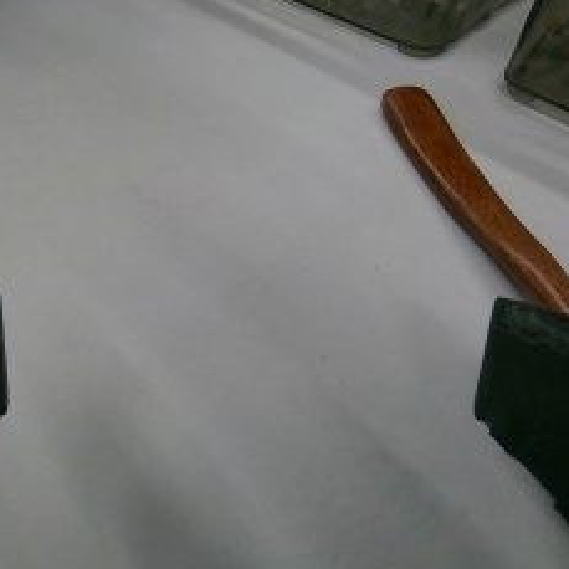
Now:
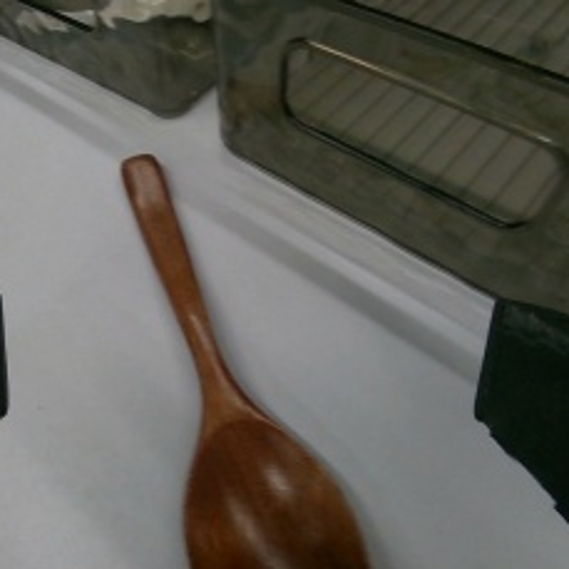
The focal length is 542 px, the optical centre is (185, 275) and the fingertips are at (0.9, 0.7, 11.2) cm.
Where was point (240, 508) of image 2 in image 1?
out of view
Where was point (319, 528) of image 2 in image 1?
out of view
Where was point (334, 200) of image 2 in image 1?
out of view
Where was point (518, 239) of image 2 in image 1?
out of view
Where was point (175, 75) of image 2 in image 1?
[453, 0]
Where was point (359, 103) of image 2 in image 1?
out of view
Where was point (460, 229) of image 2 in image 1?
out of view
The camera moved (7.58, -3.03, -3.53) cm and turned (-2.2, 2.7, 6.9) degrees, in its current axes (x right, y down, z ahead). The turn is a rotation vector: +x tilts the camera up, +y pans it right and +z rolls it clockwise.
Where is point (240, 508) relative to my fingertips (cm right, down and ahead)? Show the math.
In image 1: out of view, so can't triangulate
Depth ≈ 12.9 cm
Right of the camera = (x - centre x) · depth / focal length = (240 - 185) · 12.9 / 542 = 1.3 cm
Down from the camera = (y - centre y) · depth / focal length = (508 - 275) · 12.9 / 542 = 5.5 cm
Offset = (right, down, depth) - fingertips = (1.3, 5.5, 12.9) - (0.9, 0.7, 11.2) = (0.4, 4.8, 1.7) cm
If I closed now, would that point be between the fingertips? no
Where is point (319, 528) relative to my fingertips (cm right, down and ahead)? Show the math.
In image 1: out of view, so can't triangulate
Depth ≈ 12.6 cm
Right of the camera = (x - centre x) · depth / focal length = (319 - 185) · 12.6 / 542 = 3.1 cm
Down from the camera = (y - centre y) · depth / focal length = (528 - 275) · 12.6 / 542 = 5.9 cm
Offset = (right, down, depth) - fingertips = (3.1, 5.9, 12.6) - (0.9, 0.7, 11.2) = (2.2, 5.2, 1.4) cm
If I closed now, would that point be between the fingertips? no
